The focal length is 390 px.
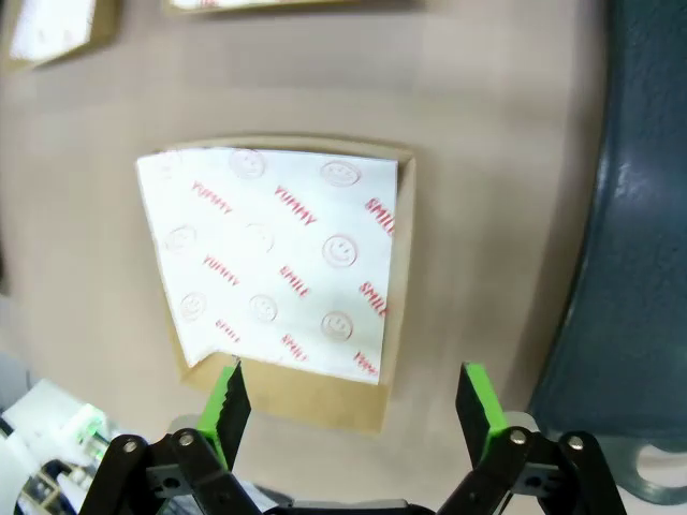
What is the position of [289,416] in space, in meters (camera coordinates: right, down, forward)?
(-0.032, 0.087, 0.210)

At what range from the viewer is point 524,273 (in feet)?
0.59

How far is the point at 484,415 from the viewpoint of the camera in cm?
11.3

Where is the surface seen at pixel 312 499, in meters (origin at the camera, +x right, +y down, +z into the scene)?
(-0.026, 0.192, 0.280)

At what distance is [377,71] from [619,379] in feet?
0.69

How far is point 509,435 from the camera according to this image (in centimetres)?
10.1

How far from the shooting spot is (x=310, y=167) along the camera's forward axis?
0.569 feet

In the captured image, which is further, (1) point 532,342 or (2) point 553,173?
(1) point 532,342

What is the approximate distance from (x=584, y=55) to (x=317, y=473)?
31.5 cm

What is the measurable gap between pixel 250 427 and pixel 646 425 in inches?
10.88

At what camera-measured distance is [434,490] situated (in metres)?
0.24

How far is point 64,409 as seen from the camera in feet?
1.64

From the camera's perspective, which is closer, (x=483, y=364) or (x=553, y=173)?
(x=553, y=173)

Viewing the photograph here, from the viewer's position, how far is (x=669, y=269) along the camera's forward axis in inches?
5.88

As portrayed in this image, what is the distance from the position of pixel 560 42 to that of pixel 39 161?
367 mm

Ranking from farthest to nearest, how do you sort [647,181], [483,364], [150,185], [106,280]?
[106,280] → [483,364] → [150,185] → [647,181]

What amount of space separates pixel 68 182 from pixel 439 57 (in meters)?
0.27

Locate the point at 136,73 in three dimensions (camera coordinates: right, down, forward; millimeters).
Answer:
(-129, -119, 197)

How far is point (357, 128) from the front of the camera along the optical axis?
0.586 ft

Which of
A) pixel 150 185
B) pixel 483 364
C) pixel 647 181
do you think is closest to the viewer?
pixel 647 181

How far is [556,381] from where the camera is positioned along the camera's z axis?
185 millimetres

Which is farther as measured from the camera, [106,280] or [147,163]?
[106,280]

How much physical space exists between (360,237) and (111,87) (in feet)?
0.63
